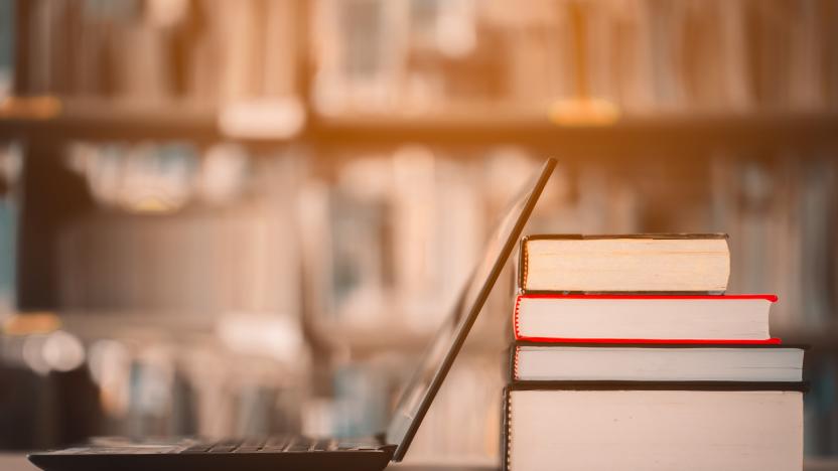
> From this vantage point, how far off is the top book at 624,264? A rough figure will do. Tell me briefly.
Somewhere near 0.76 m.
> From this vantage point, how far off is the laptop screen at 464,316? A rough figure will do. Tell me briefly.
0.76 m from the camera.
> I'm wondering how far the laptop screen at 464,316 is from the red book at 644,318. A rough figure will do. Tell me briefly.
approx 0.12 m
